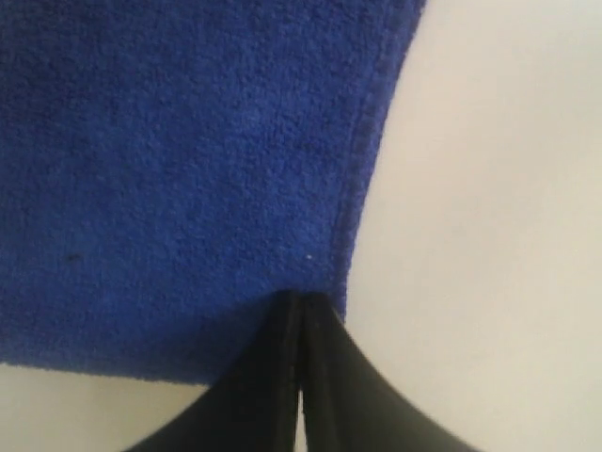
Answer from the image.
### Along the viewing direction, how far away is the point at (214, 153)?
Approximately 109 millimetres.

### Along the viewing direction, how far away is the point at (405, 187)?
Approximately 117 millimetres.

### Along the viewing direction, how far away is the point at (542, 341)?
Approximately 135 millimetres.

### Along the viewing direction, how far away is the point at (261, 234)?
Approximately 114 millimetres.

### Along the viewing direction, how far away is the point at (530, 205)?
Approximately 123 millimetres.

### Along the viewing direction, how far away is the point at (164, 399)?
Approximately 123 millimetres.

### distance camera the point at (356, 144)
Approximately 111 millimetres.

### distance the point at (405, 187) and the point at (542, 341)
Approximately 64 millimetres.

